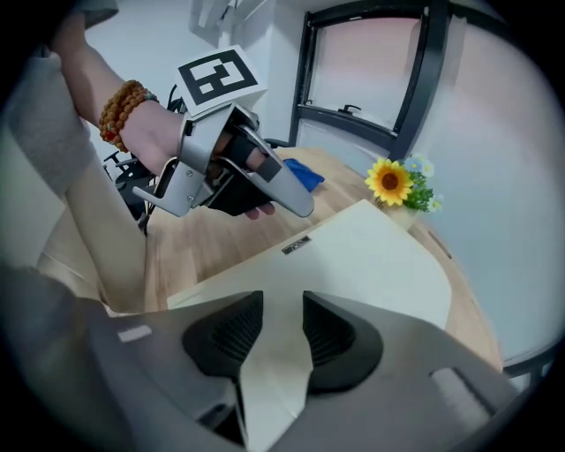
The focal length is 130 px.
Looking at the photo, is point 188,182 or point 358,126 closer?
point 188,182

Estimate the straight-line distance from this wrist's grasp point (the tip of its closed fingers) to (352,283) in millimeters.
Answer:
87

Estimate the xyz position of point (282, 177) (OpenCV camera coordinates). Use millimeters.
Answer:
(-1, -43, 113)

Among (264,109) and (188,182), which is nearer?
(188,182)

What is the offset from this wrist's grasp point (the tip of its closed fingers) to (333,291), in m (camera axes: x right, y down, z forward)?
(0.060, 0.017, 0.022)

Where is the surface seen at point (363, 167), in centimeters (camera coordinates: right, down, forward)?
(50.1, -37.3, 72.3)

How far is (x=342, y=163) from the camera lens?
507mm

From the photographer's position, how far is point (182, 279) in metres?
0.169

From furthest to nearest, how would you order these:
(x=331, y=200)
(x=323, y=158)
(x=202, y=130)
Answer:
(x=323, y=158) → (x=331, y=200) → (x=202, y=130)

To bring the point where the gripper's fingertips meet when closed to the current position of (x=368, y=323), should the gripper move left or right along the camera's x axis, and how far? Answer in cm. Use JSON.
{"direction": "right", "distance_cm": 5.0}

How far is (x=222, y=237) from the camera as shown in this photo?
0.226 m

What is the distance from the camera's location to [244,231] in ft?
0.786

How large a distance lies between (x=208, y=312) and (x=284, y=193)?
10.8 centimetres

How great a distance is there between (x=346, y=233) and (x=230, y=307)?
153 mm

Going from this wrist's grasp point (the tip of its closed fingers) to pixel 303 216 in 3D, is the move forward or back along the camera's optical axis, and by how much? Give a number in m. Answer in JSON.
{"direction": "forward", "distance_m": 0.033}

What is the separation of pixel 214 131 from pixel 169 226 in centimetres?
25.1

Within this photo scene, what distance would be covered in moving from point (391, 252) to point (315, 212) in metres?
0.175

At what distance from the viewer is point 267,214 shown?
18.4 centimetres

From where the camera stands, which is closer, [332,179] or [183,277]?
[183,277]

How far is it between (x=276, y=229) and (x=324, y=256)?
4.80 inches

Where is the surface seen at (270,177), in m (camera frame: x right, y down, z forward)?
(-0.011, -0.042, 0.109)

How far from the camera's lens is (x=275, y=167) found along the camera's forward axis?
10.7cm

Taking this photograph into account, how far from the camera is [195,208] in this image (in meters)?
0.266

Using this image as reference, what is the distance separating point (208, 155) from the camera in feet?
0.266

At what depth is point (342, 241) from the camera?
15.6 cm

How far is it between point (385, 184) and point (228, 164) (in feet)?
0.956

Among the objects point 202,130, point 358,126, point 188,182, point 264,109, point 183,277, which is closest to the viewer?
point 202,130
